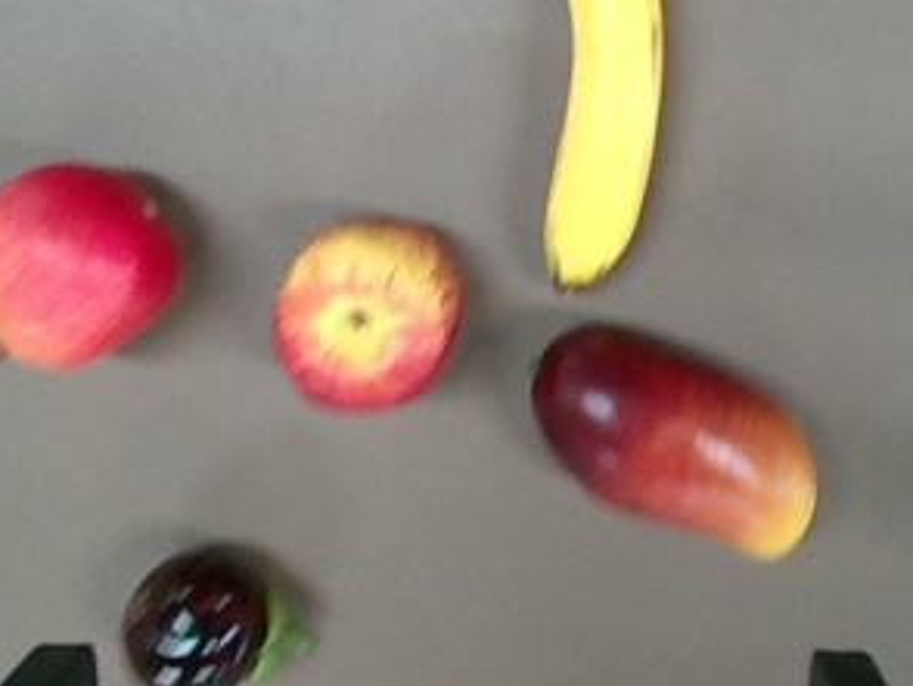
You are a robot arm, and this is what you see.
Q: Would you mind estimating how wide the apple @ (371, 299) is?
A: 68 millimetres
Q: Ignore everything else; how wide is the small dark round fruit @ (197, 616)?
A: 61 millimetres
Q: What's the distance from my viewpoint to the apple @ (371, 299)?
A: 437 millimetres
